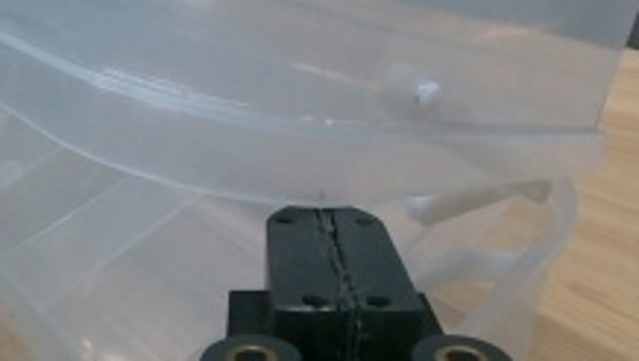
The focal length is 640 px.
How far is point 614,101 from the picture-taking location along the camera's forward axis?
441 mm

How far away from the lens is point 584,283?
1.053ft

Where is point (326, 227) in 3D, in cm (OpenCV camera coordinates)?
(0.1, 0.9, 11.5)

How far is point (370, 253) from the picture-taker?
0.098 metres

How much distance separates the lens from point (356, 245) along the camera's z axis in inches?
4.01

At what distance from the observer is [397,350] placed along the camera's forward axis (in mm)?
82

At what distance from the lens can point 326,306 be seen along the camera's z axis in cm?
8.3

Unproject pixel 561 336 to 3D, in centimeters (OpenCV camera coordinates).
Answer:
(11.0, 7.1, 29.7)

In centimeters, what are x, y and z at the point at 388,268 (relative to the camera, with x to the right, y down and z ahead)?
(1.0, 1.3, 9.3)

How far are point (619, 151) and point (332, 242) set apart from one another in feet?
1.130

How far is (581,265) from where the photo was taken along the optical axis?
1.084ft

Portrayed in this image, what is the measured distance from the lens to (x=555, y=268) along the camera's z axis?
331 millimetres

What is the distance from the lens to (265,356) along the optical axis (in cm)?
7.4
